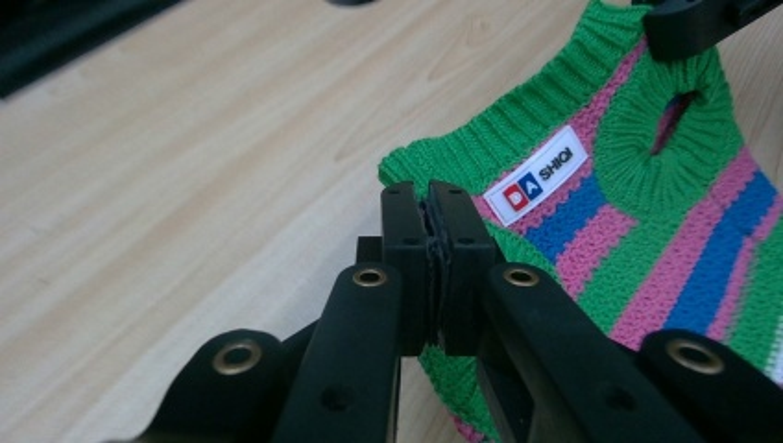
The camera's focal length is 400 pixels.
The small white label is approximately 1.4 centimetres in width.
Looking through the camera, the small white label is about 13.7 centimetres away.
